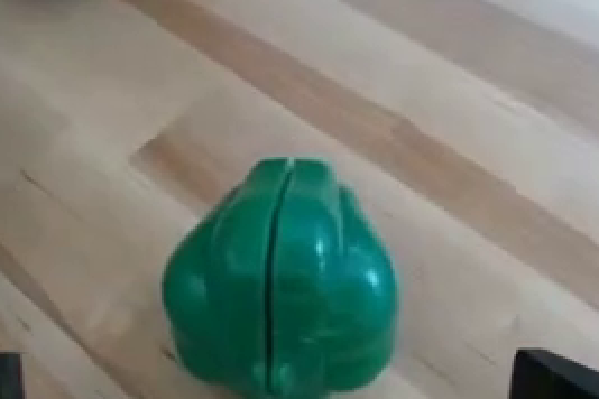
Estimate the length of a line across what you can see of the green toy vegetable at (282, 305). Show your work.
Actual span ≈ 4.6 cm
Opposite edges: (207, 381), (367, 221)
Span in pixels = √((367 − 207)² + (381 − 221)²) = 226 px
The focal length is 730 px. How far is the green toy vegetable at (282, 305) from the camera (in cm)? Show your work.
Distance from the camera = focal length × actual span / span in pixels = 730 × 4.6 / 226 = 14.9 cm
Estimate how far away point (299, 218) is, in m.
0.141
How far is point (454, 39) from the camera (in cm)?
22.0
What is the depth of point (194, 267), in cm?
14.6
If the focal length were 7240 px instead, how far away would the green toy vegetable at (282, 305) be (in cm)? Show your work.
Distance from the camera = focal length × actual span / span in pixels = 7240 × 4.6 / 226 = 147.4 cm
